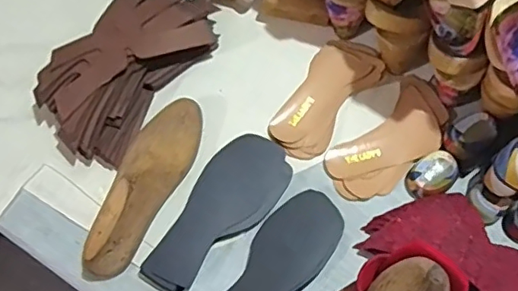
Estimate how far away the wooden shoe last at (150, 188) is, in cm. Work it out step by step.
Opposite edges: (196, 101), (85, 273)
Actual span ≈ 24.4 cm
Span in pixels = √((196 - 85)² + (273 - 101)²) = 205 px
Focal length ≈ 550 px
Distance = focal length × actual span / span in pixels = 550 × 24.4 / 205 = 65.5 cm
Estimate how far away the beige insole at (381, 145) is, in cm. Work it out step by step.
Opposite edges: (338, 193), (438, 97)
Actual span ≈ 18.1 cm
Span in pixels = √((438 - 338)² + (193 - 97)²) = 139 px
Distance = focal length × actual span / span in pixels = 550 × 18.1 / 139 = 71.6 cm
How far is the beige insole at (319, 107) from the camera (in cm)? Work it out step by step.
Opposite edges: (371, 48), (287, 153)
Actual span ≈ 17.8 cm
Span in pixels = √((371 - 287)² + (153 - 48)²) = 134 px
Distance = focal length × actual span / span in pixels = 550 × 17.8 / 134 = 73.1 cm
